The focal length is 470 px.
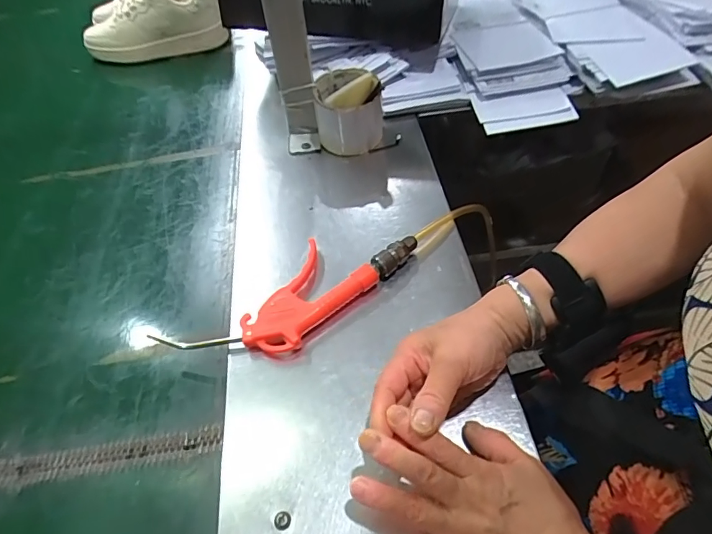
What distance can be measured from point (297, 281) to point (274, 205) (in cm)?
13.5

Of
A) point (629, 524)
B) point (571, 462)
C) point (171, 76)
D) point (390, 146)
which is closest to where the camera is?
point (629, 524)

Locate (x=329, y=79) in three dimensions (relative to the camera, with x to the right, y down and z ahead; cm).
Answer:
(-3.3, -23.6, 58.6)

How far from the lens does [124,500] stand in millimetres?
368

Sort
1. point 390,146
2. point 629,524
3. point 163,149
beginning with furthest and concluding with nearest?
point 163,149 → point 390,146 → point 629,524

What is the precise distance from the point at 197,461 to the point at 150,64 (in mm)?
741

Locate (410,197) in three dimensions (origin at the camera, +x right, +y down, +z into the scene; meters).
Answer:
(0.061, -0.078, 0.524)

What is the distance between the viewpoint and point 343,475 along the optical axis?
345mm

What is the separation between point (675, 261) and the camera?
33.1cm

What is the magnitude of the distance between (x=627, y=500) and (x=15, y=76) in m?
1.06

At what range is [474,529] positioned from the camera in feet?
0.93

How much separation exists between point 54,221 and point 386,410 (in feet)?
1.60

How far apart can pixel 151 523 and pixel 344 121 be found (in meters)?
0.46

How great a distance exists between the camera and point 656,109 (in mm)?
834

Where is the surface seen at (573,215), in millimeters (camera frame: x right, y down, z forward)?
(419, -100, 903)

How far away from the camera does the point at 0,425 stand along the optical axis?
419 mm

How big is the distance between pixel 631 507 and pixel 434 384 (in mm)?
134

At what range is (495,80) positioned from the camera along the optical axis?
0.63 metres

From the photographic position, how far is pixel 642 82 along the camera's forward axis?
0.60m

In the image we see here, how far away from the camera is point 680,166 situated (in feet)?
1.10

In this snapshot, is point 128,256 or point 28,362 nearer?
point 28,362

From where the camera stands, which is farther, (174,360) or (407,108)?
(407,108)

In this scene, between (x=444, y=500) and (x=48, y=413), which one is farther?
(x=48, y=413)
